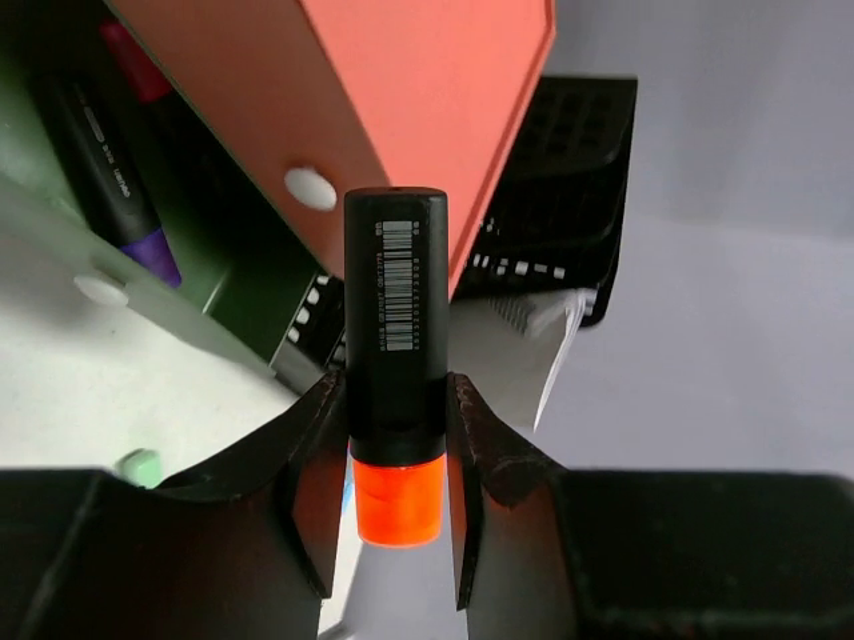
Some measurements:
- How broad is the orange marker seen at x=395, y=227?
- 2.6 cm
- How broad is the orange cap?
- 2.3 cm
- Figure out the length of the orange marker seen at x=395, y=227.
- 9.4 cm
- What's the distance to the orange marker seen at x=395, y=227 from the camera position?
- 12.4 cm
